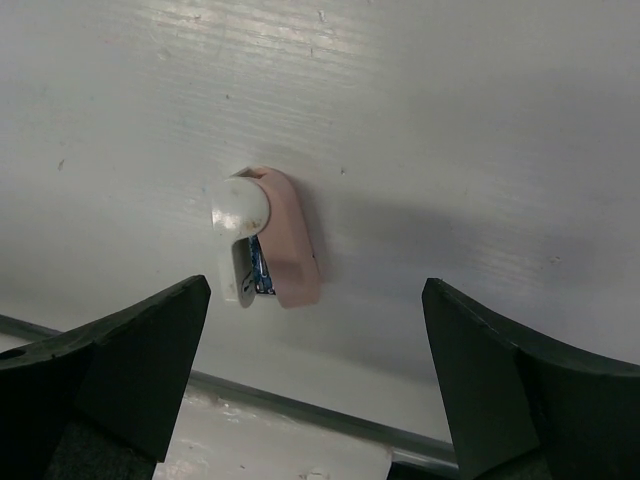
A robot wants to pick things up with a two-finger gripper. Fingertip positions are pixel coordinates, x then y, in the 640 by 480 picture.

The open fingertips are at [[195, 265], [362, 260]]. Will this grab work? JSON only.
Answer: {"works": true}

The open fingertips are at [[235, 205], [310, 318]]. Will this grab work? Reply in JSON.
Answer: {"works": false, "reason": "finger_hits_object"}

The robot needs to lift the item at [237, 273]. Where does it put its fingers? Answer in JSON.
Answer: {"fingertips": [[211, 239], [330, 229]]}

